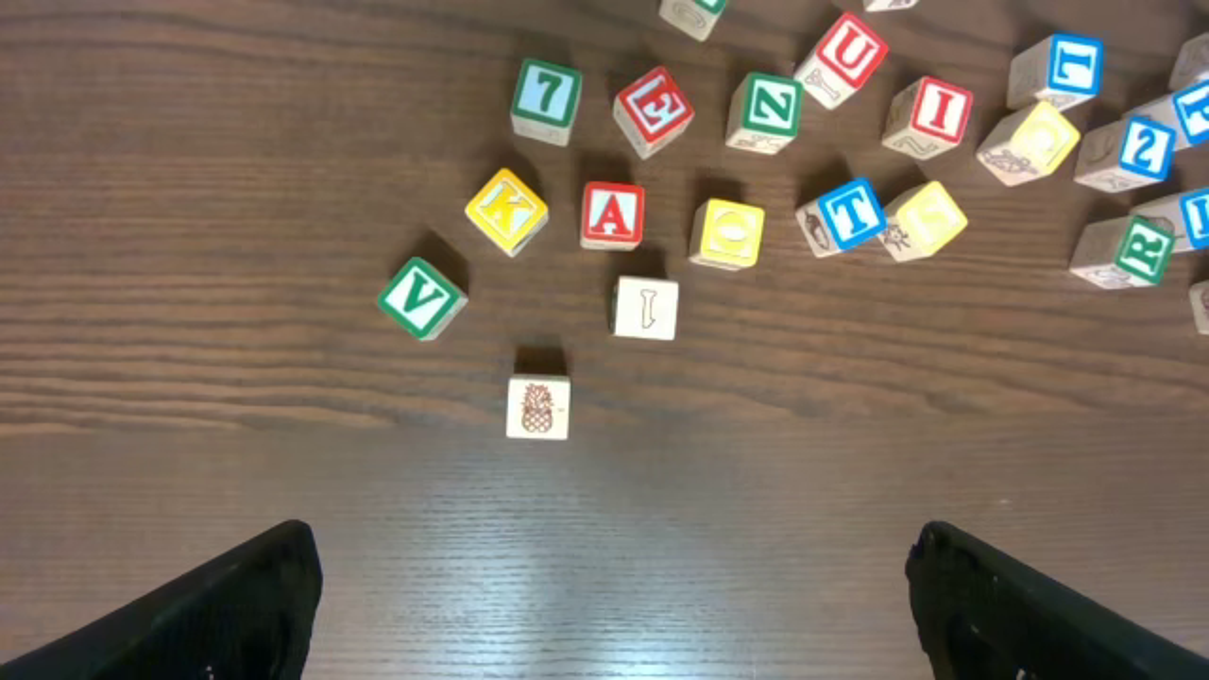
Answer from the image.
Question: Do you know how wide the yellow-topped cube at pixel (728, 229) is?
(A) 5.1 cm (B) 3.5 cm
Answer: (B)

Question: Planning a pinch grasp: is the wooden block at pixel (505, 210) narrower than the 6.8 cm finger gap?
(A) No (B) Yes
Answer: (B)

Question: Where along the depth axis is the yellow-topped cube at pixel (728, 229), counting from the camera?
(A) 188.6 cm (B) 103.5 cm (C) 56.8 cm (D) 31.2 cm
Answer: (D)

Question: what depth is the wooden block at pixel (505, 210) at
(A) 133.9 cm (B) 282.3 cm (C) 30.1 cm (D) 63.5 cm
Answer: (C)

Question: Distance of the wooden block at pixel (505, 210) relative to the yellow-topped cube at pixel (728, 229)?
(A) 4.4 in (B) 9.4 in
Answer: (A)

